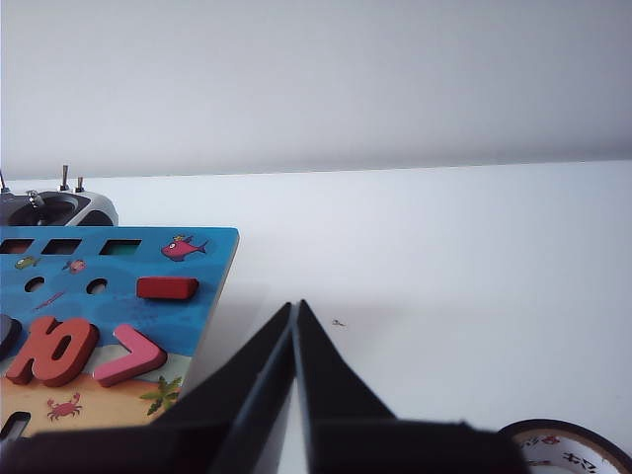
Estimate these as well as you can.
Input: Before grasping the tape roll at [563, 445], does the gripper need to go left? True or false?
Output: False
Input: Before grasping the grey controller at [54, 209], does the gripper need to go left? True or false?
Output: True
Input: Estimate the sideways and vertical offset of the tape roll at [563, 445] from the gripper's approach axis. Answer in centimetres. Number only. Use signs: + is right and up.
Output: (11.1, -8.2)
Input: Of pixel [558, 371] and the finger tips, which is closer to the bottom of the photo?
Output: Pixel [558, 371]
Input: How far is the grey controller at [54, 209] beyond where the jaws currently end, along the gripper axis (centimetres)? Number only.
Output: 24.8
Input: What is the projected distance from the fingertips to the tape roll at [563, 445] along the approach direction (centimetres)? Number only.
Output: 2.2
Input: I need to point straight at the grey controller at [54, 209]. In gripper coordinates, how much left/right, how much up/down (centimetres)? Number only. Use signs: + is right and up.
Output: (-21.9, -6.1)
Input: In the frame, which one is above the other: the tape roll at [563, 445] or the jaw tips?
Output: The jaw tips
